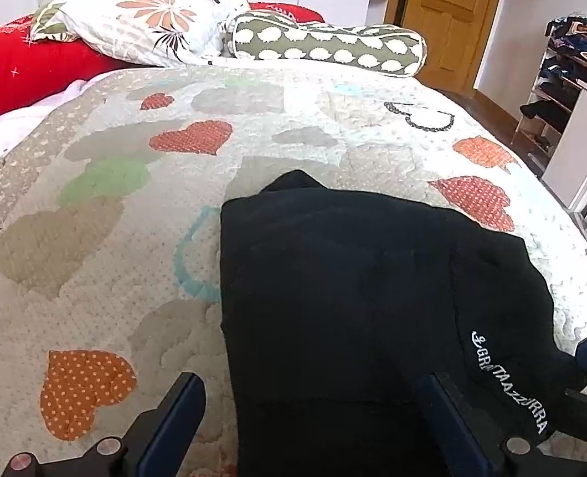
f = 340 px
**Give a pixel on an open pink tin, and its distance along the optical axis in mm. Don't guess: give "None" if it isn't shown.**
None

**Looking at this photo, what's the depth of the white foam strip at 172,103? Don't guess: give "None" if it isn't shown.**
None

